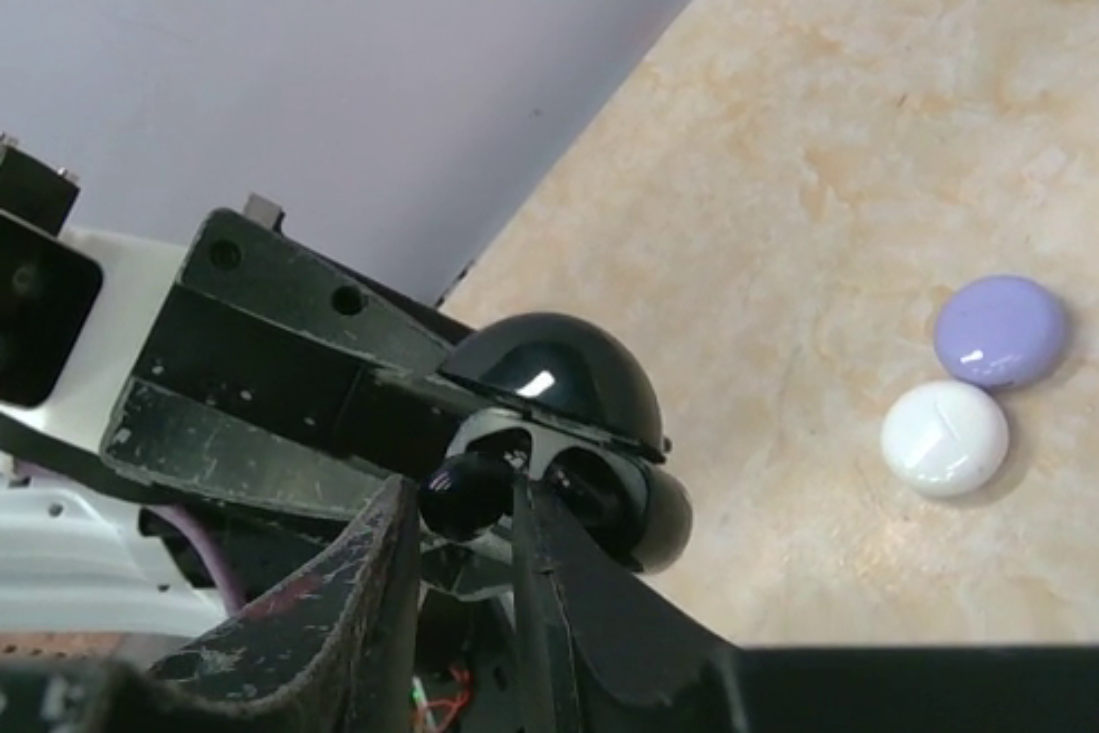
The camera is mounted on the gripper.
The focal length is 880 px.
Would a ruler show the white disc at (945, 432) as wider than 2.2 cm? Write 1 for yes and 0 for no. 1
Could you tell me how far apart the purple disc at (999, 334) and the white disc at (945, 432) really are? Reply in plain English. About 4.6 cm.
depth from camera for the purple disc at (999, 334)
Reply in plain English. It's roughly 35.5 cm from the lens.
